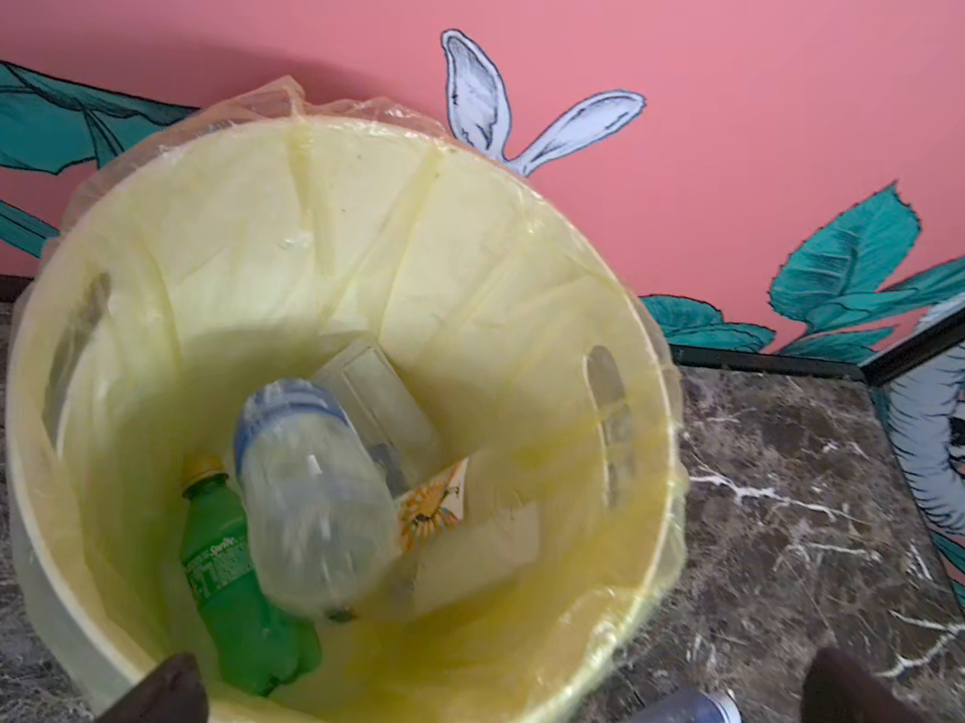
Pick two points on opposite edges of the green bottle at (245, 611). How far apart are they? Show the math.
Actual size ≈ 12.7 cm
Opposite edges: (189, 509), (285, 683)
Size in pixels = √((285 − 189)² + (683 − 509)²) = 199 px
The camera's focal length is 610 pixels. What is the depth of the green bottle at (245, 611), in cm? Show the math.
Depth = focal length × actual size ÷ size in pixels = 610 × 12.7 ÷ 199 = 38.9 cm
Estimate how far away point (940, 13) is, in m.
0.44
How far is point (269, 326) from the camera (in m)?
0.40
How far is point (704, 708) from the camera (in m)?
0.49
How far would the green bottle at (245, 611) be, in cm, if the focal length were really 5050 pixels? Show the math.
Depth = focal length × actual size ÷ size in pixels = 5050 × 12.7 ÷ 199 = 322.3 cm
